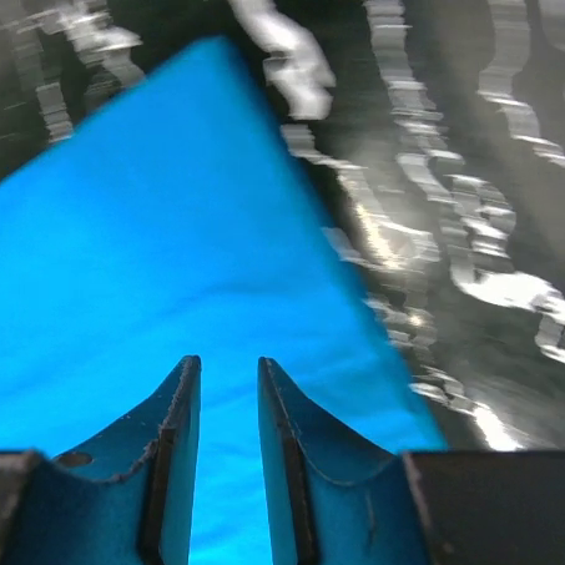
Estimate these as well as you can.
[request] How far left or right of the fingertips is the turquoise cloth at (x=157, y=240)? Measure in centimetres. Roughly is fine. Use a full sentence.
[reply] Measured left/right from the fingertips, the turquoise cloth at (x=157, y=240) sits 3 cm to the left.
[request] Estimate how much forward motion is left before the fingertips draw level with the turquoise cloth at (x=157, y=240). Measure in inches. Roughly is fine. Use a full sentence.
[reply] For the fingertips to be even with the turquoise cloth at (x=157, y=240), the arm must advance 3 in.
